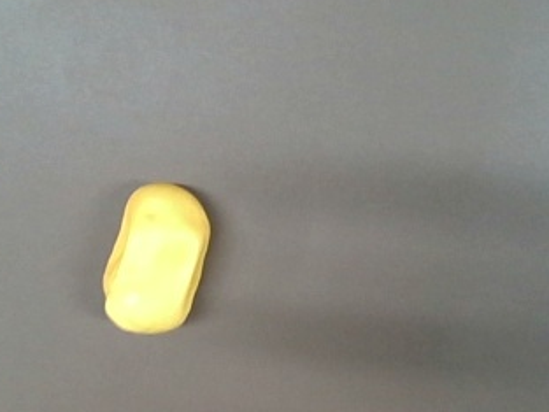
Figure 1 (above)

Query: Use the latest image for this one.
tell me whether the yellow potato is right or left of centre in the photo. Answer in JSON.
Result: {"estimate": "left"}
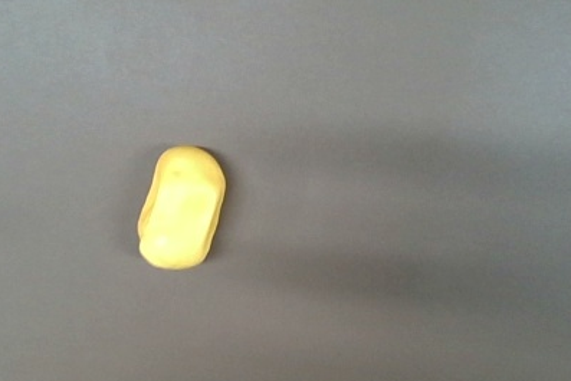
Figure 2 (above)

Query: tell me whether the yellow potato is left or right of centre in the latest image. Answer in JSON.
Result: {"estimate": "left"}
